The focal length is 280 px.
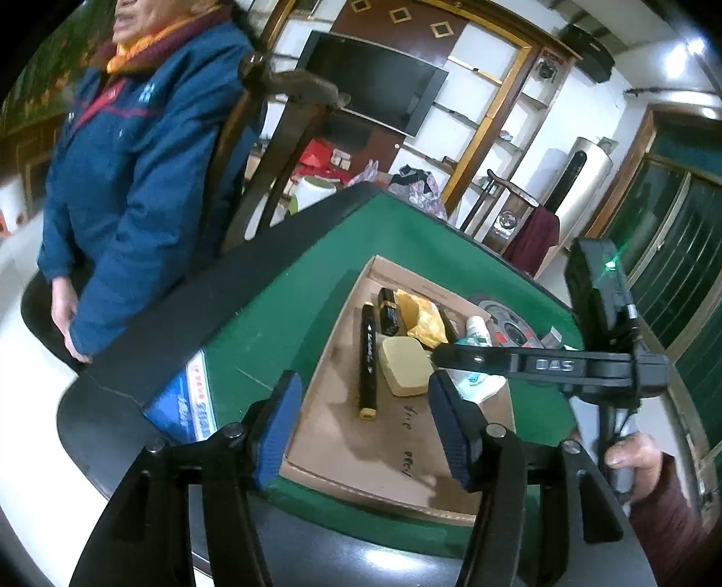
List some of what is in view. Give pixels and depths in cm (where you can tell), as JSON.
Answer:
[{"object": "shallow cardboard tray", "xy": [343, 433], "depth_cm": 20.8}, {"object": "black marker", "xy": [368, 356], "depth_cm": 25.8}, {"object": "cream soap-like block", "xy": [405, 365], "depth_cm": 26.1}, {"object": "blue jacket", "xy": [131, 171]}]

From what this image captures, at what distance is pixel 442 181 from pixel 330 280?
211.0 cm

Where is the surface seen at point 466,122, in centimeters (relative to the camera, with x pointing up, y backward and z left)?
(146.7, -174.5, -83.0)

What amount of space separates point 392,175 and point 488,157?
2.648 feet

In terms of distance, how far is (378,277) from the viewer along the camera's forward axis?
38.7 centimetres

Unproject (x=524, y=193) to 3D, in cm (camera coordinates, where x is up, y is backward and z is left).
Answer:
(58.3, -117.6, -84.1)

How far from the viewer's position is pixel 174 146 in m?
0.231

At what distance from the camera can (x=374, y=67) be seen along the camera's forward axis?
1.563 meters

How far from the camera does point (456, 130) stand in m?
1.806

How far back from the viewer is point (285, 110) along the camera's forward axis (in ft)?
1.114

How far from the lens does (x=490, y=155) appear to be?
1823mm

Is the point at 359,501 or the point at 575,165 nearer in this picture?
the point at 359,501

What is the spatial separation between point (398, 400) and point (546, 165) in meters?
2.331

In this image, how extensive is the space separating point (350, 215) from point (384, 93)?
6.117 ft

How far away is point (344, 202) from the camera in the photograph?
0.583 metres

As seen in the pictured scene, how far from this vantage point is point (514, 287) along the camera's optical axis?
65.2 centimetres

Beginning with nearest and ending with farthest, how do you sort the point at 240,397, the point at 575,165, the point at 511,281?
the point at 240,397
the point at 511,281
the point at 575,165

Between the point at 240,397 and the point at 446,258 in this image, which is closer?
the point at 240,397
